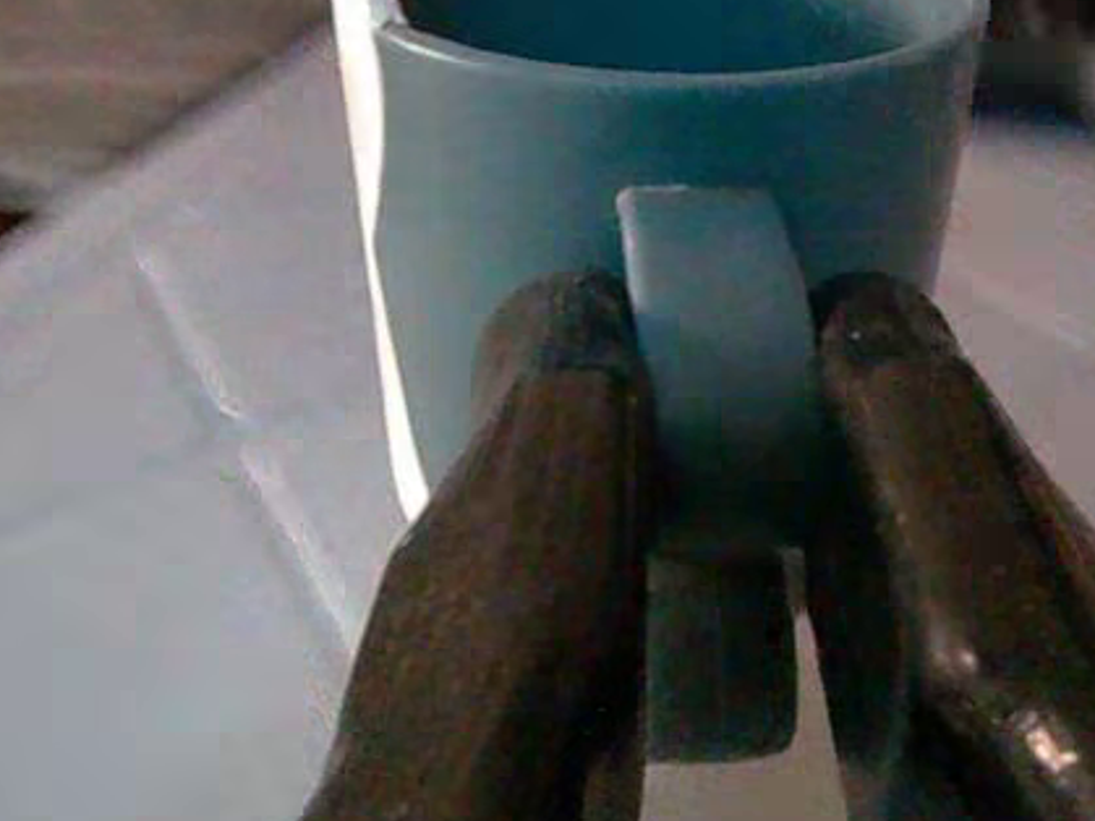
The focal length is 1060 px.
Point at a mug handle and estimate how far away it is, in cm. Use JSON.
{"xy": [717, 283], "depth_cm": 8.6}
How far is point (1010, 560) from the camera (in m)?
0.062
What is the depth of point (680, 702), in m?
0.087
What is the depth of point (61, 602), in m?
0.171
